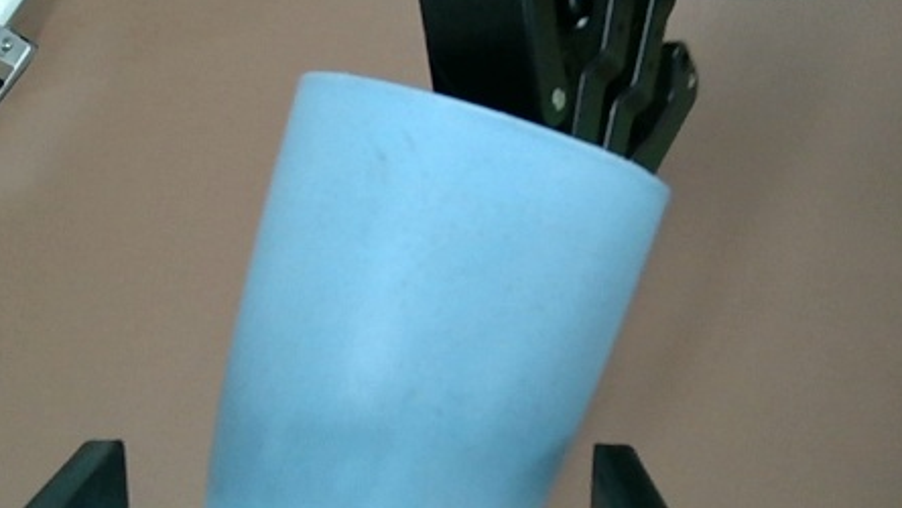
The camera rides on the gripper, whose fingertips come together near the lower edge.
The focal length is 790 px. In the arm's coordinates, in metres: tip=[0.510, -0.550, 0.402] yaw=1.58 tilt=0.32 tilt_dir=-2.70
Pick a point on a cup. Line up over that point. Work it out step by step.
Cup: at (425, 370)
Where the gripper would land: (359, 491)
Gap right in the picture ≈ 0.015 m
Gap up in the picture ≈ 0.025 m
Picture right, in the arm's axes = (cos(yaw), sin(yaw)) = (cos(1.58), sin(1.58)) = (-0.009, 1.000)
Picture up, in the arm's axes = (-sin(yaw), cos(yaw)) = (-1.000, -0.009)
Move = gap right * picture right + gap up * picture up = 0.015 * (-0.009, 1.000) + 0.025 * (-1.000, -0.009) = (-0.025, 0.015) m
New position = tip + move = (0.510, -0.550) + (-0.025, 0.015) = (0.485, -0.535) m
Distance to move = sqrt((-0.025)^2 + 0.015^2) = 0.029 m
Already lined up (within 0.02 m)? 0.029 >= 0.02, so no
